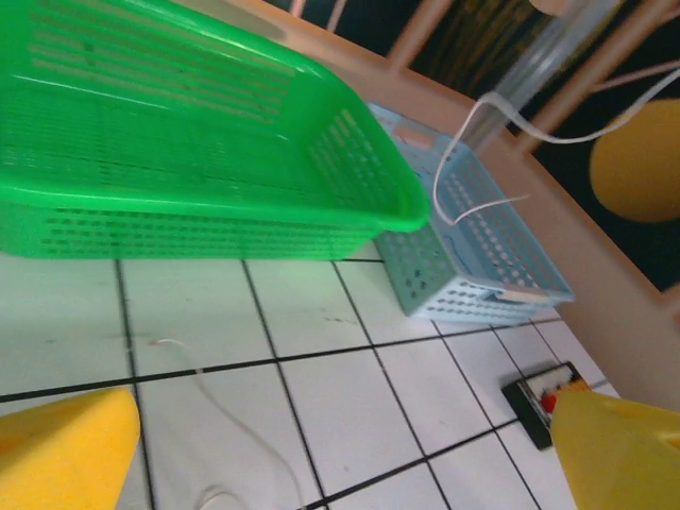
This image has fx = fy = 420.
> Would a small pan to the left move the green basket at (166, 133) closer to the edge of the picture?
No.
> Suppose the picture is shown in a mirror. Does the green basket at (166, 133) then appear on the left?
No.
